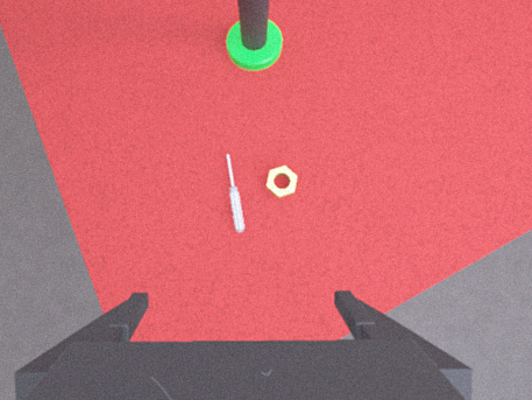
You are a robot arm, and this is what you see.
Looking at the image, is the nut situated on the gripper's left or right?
right
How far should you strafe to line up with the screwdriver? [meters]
left: 0.006 m
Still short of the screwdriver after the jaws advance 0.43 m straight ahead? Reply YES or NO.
NO
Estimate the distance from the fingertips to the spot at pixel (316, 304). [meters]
~0.294 m
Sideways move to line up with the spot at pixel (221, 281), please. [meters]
left: 0.025 m
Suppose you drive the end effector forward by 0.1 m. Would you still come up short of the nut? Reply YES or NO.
YES
